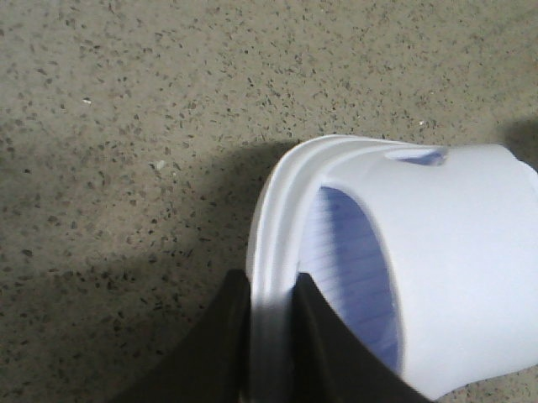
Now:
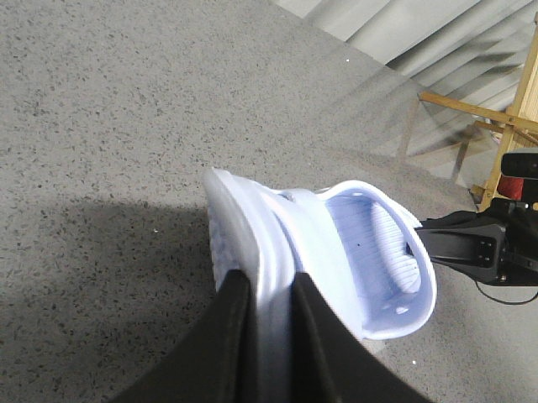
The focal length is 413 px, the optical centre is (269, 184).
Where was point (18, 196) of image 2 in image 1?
[226, 59]
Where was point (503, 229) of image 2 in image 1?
out of view
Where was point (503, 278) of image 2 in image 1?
out of view
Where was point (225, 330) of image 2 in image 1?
on the gripper
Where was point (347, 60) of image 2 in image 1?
out of view
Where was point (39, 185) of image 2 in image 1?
[246, 51]
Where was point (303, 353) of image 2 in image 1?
on the gripper
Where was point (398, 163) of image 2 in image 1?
out of view
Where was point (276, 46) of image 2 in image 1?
out of view
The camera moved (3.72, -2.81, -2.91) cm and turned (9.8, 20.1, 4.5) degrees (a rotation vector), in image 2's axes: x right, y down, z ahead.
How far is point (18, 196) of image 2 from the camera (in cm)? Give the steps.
Match in image 1: (226, 59)
Lens distortion: small
Corrected for the turn = (226, 59) rotated by (-9.8, -20.1, -4.5) degrees = (64, 134)
Shift in y = 134 - 196 = -62 px
Pixels from centre = 134 - 184 = -50 px
Depth = (focal length · move down - pixels from centre · move ahead) / shift = (413 · (-2.81) - (-50) · (-2.91)) / (-62) = (-1160.53 - 145.5) / (-62) = -1306.03 / (-62) = 21.1 cm
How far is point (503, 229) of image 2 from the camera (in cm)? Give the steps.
Match in image 1: out of view, so can't triangulate
Depth ≈ 33.0 cm
